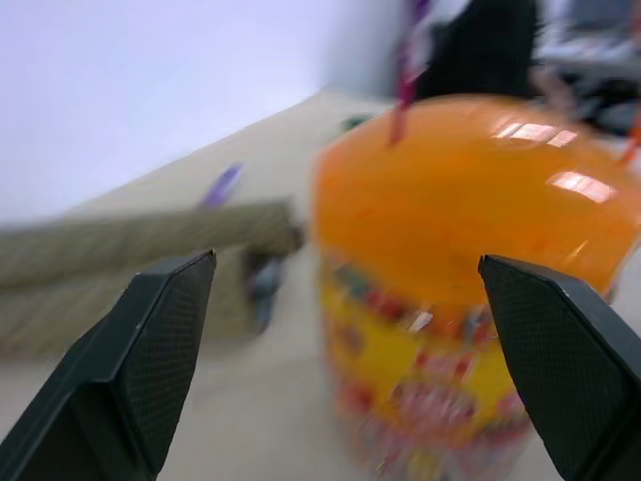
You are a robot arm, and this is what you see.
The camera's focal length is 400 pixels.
Point column 589, row 425 has a depth from the camera of 64 millimeters.
For point column 550, row 359 versus point column 417, row 381, closer to the camera is point column 550, row 359.
The Euclidean distance from point column 534, row 307 to point column 131, row 380 measures 75 millimeters.
The actual distance between point column 550, row 359 and point column 417, row 381 is close to 90 millimeters.
The depth at point column 569, row 373 is 68 millimeters.
The estimated depth of point column 131, row 380 from the camera is 60 millimeters.
distance from point column 569, row 373 to point column 144, row 436 is roughly 73 millimeters
Relative to the camera, point column 534, row 307 sits at a depth of 79 millimeters.
